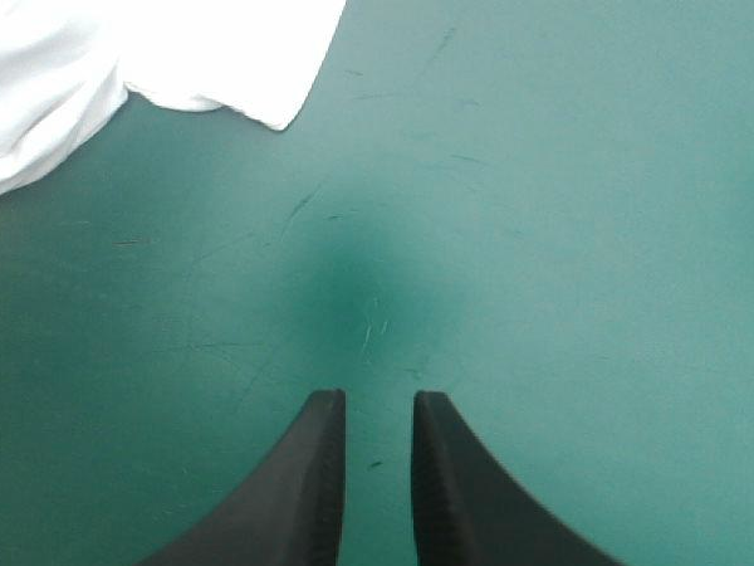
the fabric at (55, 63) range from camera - 22 cm
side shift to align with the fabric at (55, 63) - Left: 11 cm
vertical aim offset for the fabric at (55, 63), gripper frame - Up: 6 cm
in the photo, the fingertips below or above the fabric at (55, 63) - Below
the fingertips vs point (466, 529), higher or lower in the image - Higher
